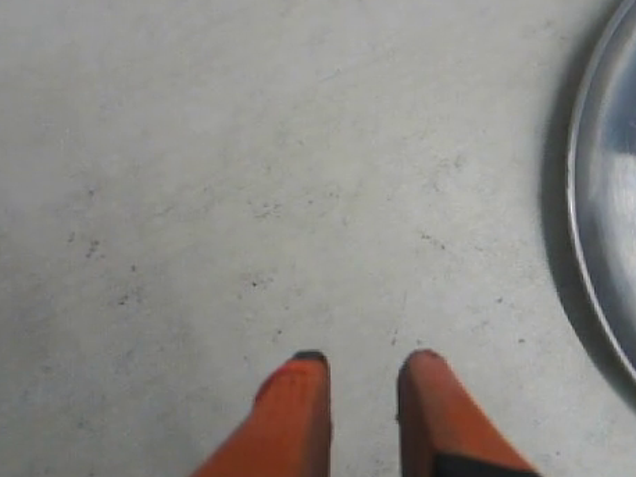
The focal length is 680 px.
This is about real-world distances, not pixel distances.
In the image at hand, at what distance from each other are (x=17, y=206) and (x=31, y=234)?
0.013 metres

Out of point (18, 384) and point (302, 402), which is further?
point (18, 384)

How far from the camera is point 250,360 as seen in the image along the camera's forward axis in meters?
0.281

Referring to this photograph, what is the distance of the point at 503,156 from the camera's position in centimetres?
28.6

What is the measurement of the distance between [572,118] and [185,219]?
16.6 cm

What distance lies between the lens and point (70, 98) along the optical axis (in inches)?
11.38

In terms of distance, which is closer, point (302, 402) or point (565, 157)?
point (302, 402)

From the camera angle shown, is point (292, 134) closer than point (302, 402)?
No

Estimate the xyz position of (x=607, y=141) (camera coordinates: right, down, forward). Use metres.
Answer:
(0.122, -0.041, 0.281)

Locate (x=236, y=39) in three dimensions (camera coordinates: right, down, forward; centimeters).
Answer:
(-3.4, -8.5, 29.2)

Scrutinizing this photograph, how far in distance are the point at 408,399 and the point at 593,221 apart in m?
0.197

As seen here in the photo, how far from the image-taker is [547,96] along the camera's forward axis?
289mm

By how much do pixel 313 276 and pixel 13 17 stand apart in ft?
0.536

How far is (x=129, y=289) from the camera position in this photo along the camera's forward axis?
28.3cm

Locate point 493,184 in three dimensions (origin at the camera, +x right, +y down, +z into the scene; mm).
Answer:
(74, -23, 285)

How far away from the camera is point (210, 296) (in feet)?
0.928

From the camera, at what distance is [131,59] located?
0.291m

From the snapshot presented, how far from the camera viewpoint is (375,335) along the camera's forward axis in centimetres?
27.5

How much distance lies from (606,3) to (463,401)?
0.846 ft

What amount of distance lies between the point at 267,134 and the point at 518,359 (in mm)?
139

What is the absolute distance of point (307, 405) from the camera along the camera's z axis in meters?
0.095
